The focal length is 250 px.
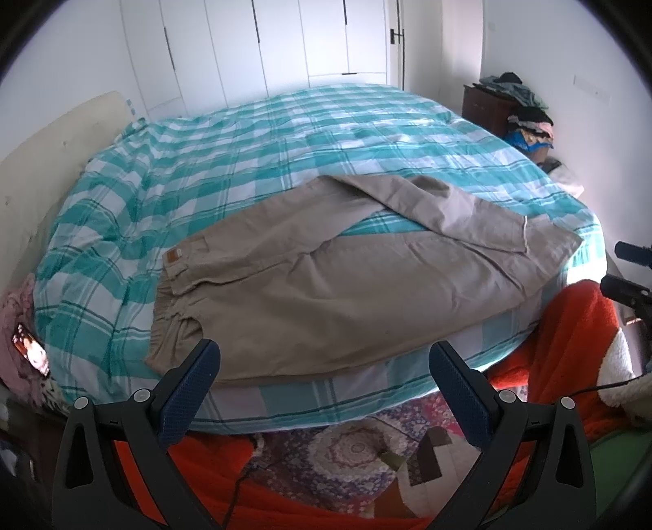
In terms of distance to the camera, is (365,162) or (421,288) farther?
(365,162)

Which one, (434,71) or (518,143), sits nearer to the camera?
(518,143)

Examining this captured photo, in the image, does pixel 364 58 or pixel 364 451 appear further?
pixel 364 58

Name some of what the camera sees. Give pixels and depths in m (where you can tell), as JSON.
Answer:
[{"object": "patterned rug", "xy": [346, 440], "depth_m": 0.615}, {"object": "phone", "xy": [31, 353]}]

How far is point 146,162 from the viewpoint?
29.82 inches

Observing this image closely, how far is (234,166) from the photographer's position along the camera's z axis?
2.395 feet

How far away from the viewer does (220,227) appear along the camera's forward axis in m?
0.540

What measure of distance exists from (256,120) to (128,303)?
103.4 cm

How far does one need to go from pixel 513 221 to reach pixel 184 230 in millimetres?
782

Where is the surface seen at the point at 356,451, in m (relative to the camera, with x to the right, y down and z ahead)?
(0.098, 0.528, 0.592)

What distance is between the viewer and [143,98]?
1.450m

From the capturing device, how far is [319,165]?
66.2 cm

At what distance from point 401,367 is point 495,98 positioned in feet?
6.760

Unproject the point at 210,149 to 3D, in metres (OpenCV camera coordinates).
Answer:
(-0.467, -0.501, 0.886)

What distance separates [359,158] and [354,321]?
1.699ft

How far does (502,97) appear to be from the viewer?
1.208 meters

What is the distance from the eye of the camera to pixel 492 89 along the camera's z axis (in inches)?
49.38

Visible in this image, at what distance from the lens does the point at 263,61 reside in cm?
158.9
